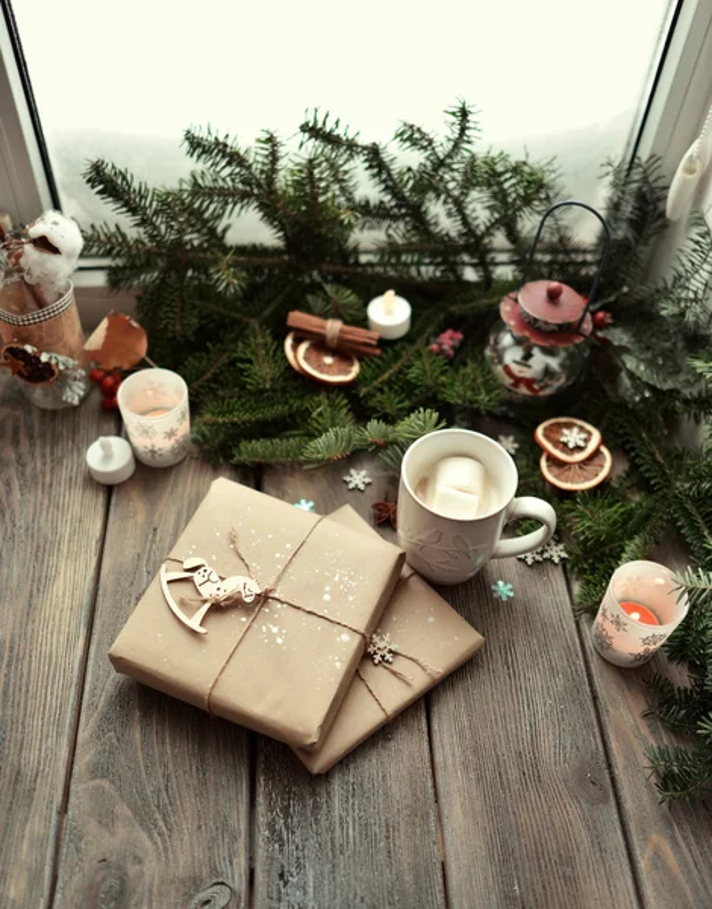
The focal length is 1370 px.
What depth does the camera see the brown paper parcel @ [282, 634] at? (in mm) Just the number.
896

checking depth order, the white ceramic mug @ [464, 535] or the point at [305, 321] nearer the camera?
white ceramic mug @ [464, 535]

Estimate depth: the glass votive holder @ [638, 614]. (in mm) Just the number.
940

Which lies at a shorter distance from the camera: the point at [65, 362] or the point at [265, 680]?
point at [265, 680]

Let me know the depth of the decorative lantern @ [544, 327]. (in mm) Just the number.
995

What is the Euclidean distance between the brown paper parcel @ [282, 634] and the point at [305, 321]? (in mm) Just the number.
280

